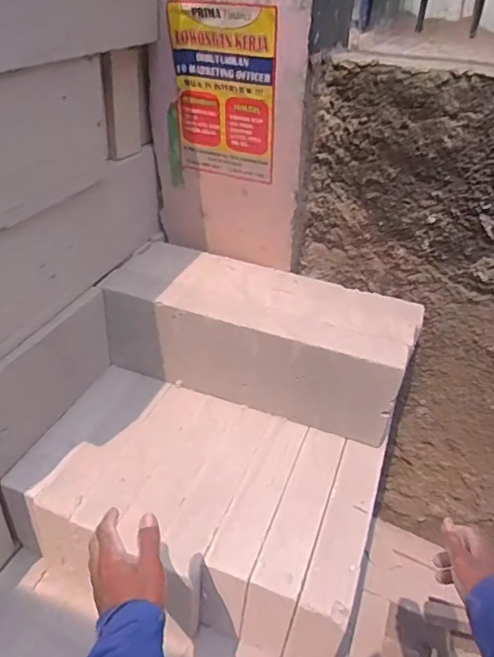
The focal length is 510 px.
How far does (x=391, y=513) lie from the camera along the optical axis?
1460 millimetres

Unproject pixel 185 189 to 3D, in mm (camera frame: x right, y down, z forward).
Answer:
(-129, -292, 1073)

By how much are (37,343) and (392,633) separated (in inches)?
47.29

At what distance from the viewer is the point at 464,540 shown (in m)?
0.652

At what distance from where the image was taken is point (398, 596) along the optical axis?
1.332 metres

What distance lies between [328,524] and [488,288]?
0.520 meters

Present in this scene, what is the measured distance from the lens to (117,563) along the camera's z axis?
21.10 inches

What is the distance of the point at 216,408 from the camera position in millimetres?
1012

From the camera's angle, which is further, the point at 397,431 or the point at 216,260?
the point at 397,431

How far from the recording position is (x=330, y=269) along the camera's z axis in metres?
1.087

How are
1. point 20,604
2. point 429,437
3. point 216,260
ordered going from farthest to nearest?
point 429,437 → point 216,260 → point 20,604

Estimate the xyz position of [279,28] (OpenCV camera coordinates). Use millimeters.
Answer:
(52, -473, 805)

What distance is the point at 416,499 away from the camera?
1.371 meters

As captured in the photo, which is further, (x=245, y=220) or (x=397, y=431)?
(x=397, y=431)

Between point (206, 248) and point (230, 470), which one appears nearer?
point (230, 470)

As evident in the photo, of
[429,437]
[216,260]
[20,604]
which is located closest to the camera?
[20,604]

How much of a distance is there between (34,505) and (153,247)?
1.889 feet

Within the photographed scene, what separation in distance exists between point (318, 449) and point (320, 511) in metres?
0.129

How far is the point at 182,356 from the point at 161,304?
0.121 metres

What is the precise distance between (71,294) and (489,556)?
0.768 metres

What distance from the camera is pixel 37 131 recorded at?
2.378 ft

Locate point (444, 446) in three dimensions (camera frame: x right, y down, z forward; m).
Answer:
(0.472, 0.283, 1.222)

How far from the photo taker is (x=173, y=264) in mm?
1079
